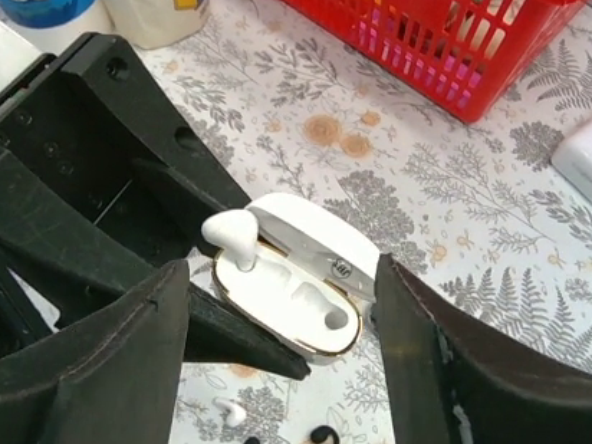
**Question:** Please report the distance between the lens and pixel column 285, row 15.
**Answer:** 0.677 meters

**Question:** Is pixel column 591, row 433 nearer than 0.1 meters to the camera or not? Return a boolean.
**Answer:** True

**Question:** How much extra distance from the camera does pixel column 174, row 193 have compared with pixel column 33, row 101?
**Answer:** 0.028 meters

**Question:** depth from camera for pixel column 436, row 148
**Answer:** 0.601 meters

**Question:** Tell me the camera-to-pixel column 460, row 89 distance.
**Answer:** 0.566 meters

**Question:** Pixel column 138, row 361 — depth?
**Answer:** 0.101 meters

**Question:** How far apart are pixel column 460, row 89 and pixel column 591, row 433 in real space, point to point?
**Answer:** 0.557 meters

